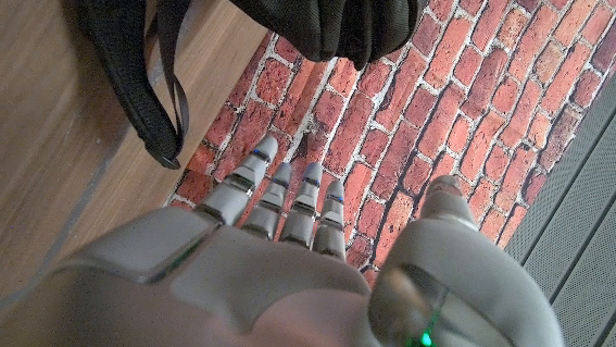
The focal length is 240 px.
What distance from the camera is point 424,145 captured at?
0.60 meters

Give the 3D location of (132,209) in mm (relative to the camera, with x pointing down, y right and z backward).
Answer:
(56, -290, -423)

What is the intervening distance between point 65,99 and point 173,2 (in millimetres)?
110

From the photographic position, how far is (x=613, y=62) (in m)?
0.62

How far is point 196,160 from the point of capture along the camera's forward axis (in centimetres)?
54.0

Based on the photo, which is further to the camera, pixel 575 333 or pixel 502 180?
pixel 575 333

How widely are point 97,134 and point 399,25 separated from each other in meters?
0.29

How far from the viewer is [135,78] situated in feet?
0.70

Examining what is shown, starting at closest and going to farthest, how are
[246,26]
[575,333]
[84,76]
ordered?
[84,76] < [246,26] < [575,333]

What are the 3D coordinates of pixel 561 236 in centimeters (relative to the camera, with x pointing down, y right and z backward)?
(30.6, 133.1, -115.2)

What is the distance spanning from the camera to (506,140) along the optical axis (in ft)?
2.05

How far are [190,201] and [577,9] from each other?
1.09 meters

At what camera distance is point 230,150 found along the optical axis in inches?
21.44

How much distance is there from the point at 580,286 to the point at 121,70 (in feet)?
5.57

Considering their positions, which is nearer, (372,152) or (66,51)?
(66,51)

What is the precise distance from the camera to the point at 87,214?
1.048ft

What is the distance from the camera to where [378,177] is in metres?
0.59

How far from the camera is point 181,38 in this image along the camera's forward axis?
0.965ft

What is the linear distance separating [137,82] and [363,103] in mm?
465

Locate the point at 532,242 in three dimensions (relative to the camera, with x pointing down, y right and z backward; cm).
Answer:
(36.0, 128.3, -126.1)

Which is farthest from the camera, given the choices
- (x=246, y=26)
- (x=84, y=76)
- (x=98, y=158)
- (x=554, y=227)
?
(x=554, y=227)

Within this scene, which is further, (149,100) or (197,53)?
(197,53)

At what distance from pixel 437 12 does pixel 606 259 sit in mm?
1302
